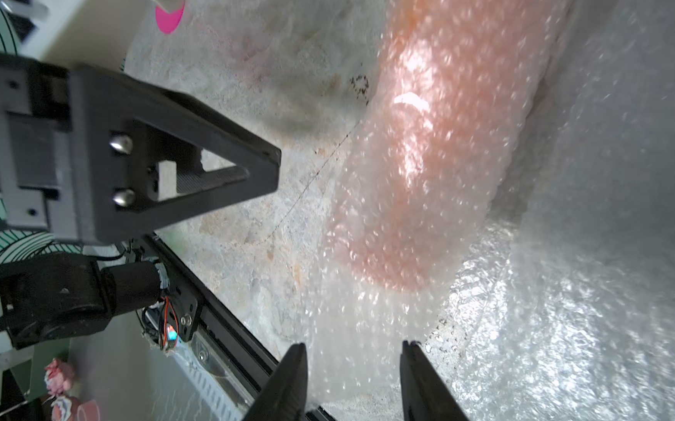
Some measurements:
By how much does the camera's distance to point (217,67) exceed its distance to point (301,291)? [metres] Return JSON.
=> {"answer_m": 0.064}
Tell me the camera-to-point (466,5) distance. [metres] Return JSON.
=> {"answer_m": 0.107}
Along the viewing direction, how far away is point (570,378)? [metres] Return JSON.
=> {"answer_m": 0.158}
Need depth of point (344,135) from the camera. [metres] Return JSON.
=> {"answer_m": 0.241}
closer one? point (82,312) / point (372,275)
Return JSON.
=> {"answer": "point (372,275)"}
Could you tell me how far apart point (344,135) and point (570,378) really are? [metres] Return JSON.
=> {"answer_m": 0.232}
